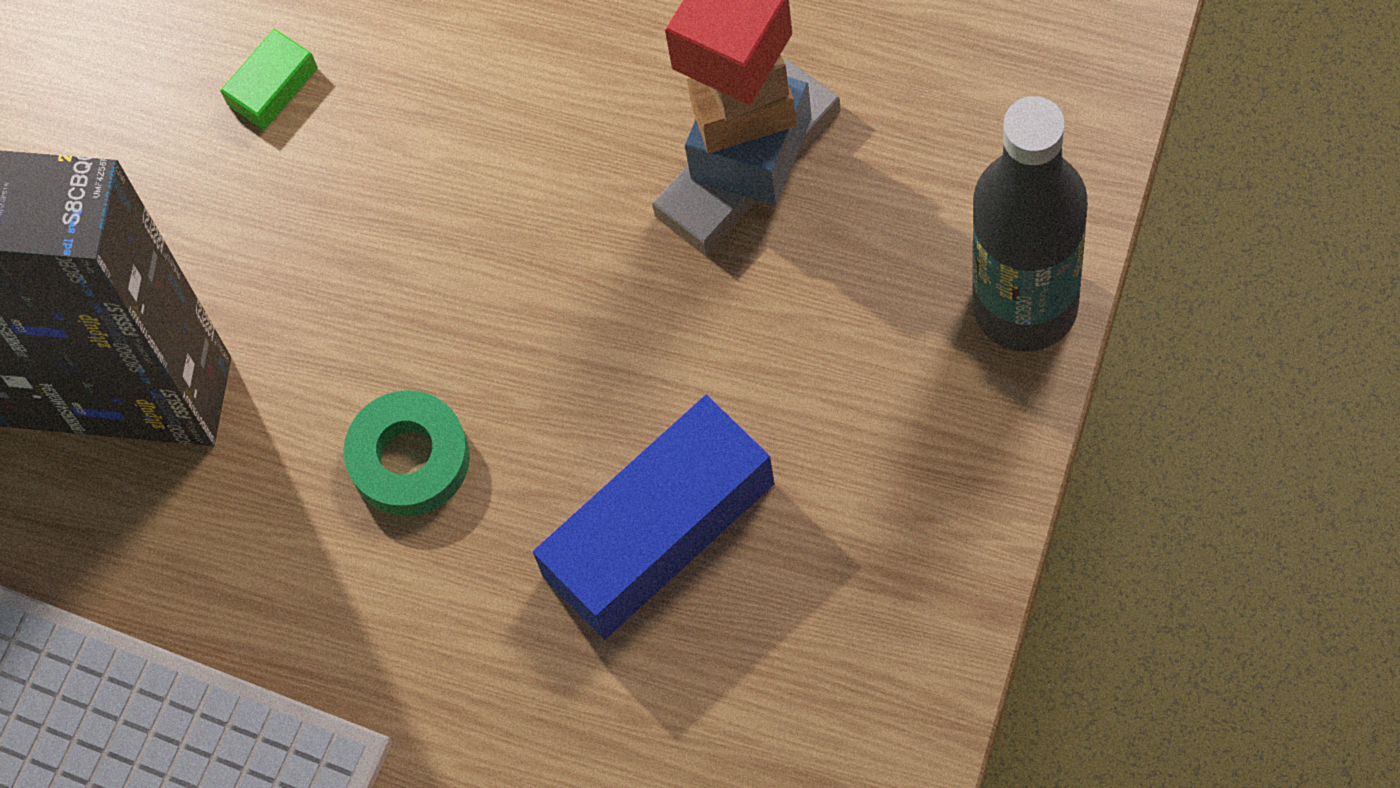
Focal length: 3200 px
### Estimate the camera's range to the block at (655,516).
That's 1.73m.

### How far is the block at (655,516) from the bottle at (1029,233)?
That's roughly 0.26m.

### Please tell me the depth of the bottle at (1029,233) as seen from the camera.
The camera is 1.66m from the bottle at (1029,233).

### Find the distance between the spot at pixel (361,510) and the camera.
Maybe 1.79m.

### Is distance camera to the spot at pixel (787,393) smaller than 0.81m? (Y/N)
N

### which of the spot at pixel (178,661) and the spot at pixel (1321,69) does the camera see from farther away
The spot at pixel (1321,69) is the more distant one.

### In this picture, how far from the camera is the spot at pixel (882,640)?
Close to 1.74m.

